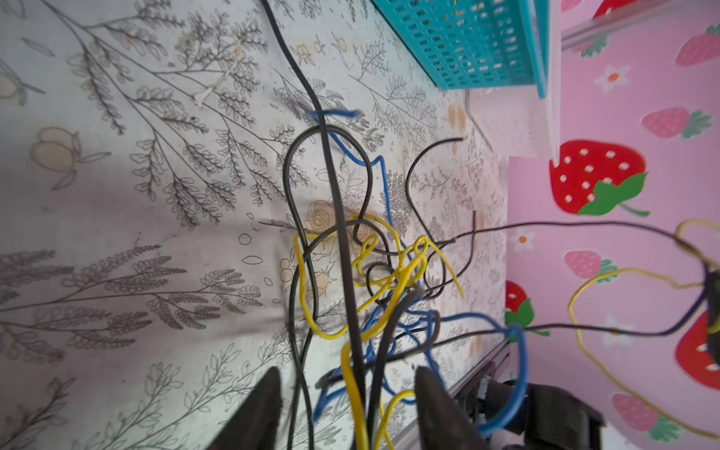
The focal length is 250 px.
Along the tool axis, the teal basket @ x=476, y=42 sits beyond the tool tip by 0.200 metres.
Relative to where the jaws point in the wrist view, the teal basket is 0.130 metres up.
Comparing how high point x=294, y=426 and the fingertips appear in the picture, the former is lower.
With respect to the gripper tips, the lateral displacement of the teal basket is 0.112 metres to the right.
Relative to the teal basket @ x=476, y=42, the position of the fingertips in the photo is lower.
